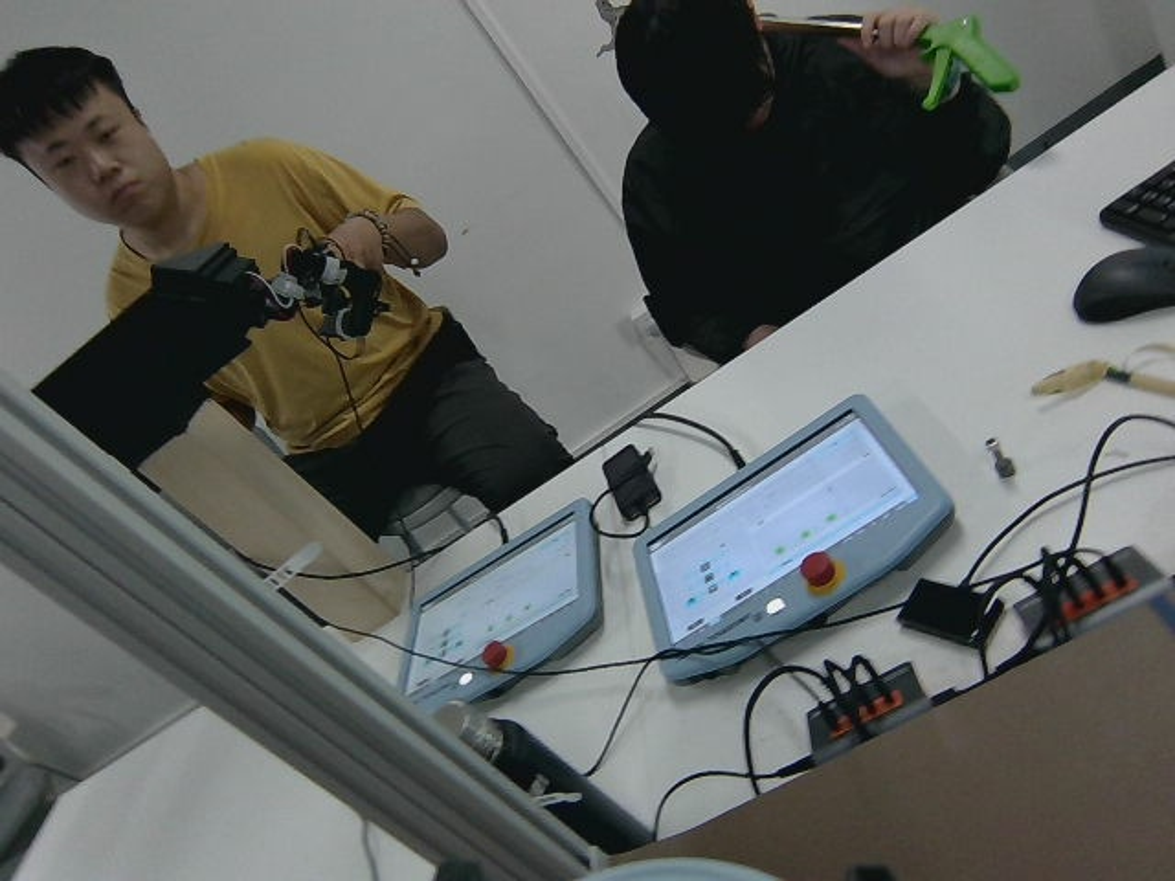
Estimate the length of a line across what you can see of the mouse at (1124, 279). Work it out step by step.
Actual size: about 5.8 cm
Edge pixels: (1118, 254), (1133, 315)
Size in the image = sqrt((1133 - 1118)^2 + (315 - 254)^2) = 63 px
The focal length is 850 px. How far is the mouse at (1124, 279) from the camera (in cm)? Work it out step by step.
Distance = focal length * actual size / size in the image = 850 * 5.8 / 63 = 78.3 cm
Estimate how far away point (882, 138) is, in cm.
128.7
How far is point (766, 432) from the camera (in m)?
0.992
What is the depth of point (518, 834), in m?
0.502
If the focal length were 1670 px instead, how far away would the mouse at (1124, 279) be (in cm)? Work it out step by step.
Distance = focal length * actual size / size in the image = 1670 * 5.8 / 63 = 153.7 cm
